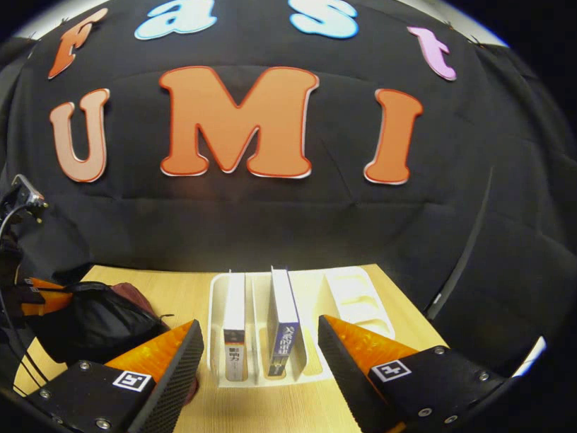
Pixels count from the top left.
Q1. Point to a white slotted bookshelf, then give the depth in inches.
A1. (354,293), 18.0 inches

